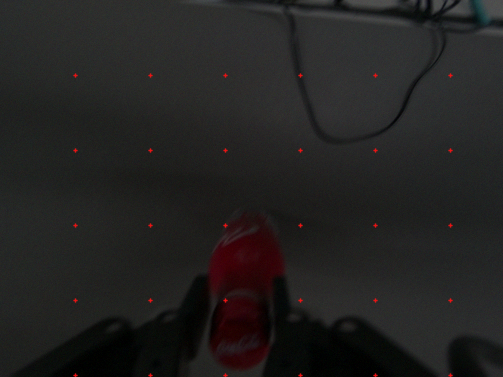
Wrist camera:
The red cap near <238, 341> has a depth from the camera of 0.128 metres.
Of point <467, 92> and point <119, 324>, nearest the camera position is point <119, 324>.
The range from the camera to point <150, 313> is 0.317 metres.
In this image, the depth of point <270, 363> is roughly 0.077 metres.
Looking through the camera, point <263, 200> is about 0.303 metres away.
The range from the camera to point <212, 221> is 0.306 metres.
